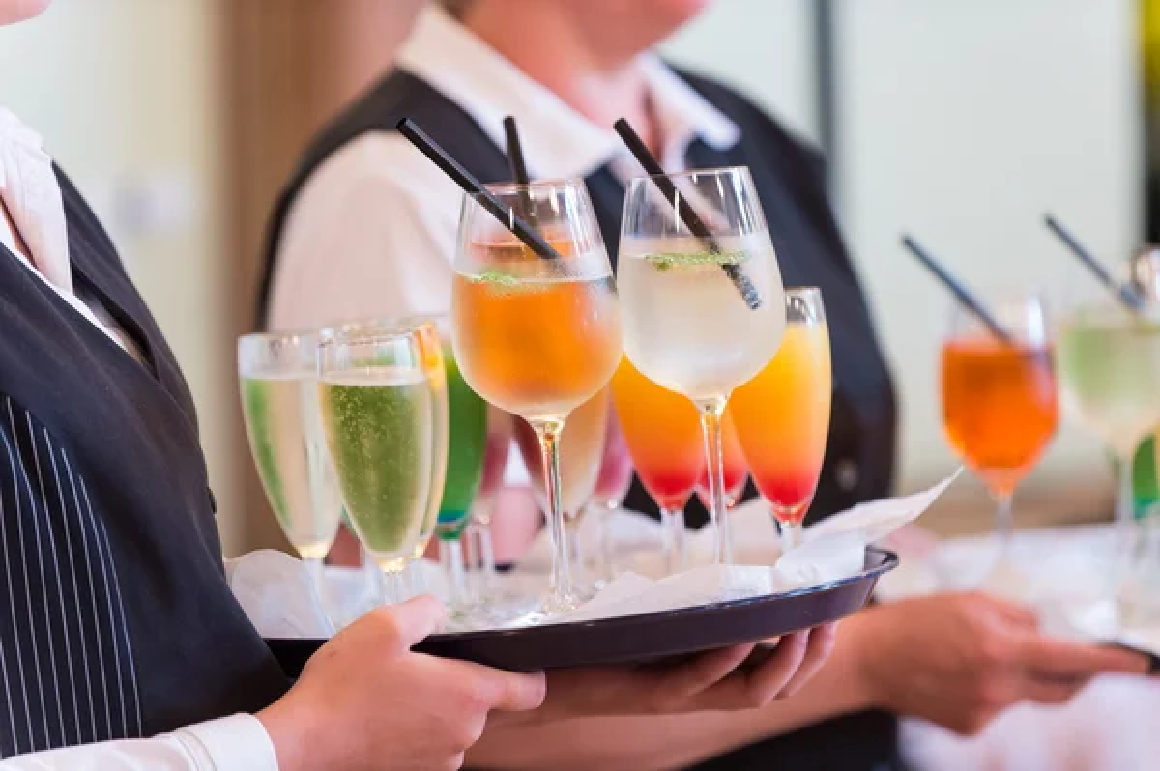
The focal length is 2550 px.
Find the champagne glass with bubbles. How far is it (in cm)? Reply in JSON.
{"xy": [698, 294], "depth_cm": 125.1}
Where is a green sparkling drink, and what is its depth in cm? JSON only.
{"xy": [381, 453], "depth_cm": 127.5}
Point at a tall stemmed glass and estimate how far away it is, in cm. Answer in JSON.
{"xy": [538, 323], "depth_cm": 124.5}
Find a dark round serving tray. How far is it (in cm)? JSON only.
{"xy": [644, 630], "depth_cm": 121.0}
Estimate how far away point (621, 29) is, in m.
1.761
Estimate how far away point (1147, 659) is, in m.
1.530
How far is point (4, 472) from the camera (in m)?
1.132
